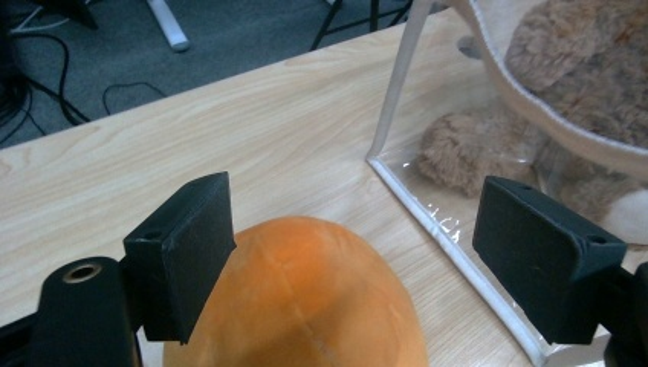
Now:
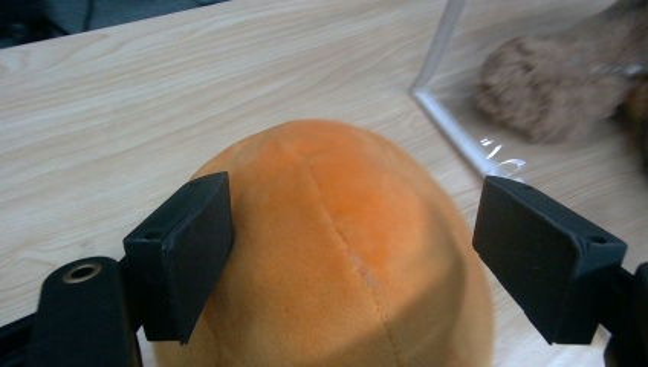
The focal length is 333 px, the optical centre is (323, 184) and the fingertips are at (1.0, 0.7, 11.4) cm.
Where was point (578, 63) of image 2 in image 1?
[495, 135]
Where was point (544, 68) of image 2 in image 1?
[469, 141]
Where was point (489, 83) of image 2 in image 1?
[427, 154]
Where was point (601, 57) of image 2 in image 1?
[512, 130]
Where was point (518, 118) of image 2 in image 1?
[454, 182]
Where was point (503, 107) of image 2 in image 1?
[440, 174]
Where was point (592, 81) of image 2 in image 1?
[507, 150]
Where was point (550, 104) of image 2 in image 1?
[476, 170]
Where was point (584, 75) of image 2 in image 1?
[500, 145]
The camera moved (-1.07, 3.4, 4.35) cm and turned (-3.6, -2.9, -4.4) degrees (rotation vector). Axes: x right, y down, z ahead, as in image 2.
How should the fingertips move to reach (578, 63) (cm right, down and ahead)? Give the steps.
Match in image 1: (495, 135)
Lens distortion: small
Without the rotation = (495, 135) rotated by (3.6, 2.9, 4.4) degrees = (523, 126)
Shift in y = 126 - 63 = 63 px
Pixels from centre = 126 - 184 = -58 px
Depth = (focal length * move down - pixels from centre * move ahead) / shift = (333 * 3.4 - (-58) * 4.35) / 63 = (1132.2 - (-252.3)) / 63 = 1384.5 / 63 = 22.0 cm
Right of the camera = (x - centre x) * depth / focal length = (578 - 323) * 22.0 / 333 = 16.8 cm
Down from the camera = (y - centre y) * depth / focal length = (63 - 184) * 22.0 / 333 = -8.0 cm
From the fingertips = (right, down, depth) - fingertips = (16.8, -8.0, 22.0) - (1.0, 0.7, 11.4) = (15.8, -8.7, 10.6) cm
Between the fingers? no
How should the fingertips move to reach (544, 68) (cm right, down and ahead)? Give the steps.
Match in image 1: (469, 141)
Lens distortion: small
Without the rotation = (469, 141) rotated by (3.6, 2.9, 4.4) degrees = (495, 131)
Shift in y = 131 - 68 = 63 px
Pixels from centre = 131 - 184 = -53 px
Depth = (focal length * move down - pixels from centre * move ahead) / shift = (333 * 3.4 - (-53) * 4.35) / 63 = (1132.2 - (-230.55)) / 63 = 1362.75 / 63 = 21.6 cm
Right of the camera: about 14.5 cm
Down from the camera: about -7.6 cm
From the fingertips = (right, down, depth) - fingertips = (14.5, -7.6, 21.6) - (1.0, 0.7, 11.4) = (13.5, -8.3, 10.2) cm
Between the fingers? no
